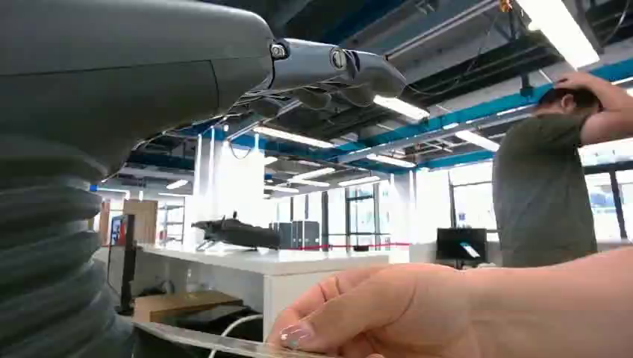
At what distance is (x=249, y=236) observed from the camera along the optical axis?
0.712m

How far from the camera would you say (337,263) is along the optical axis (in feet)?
1.436
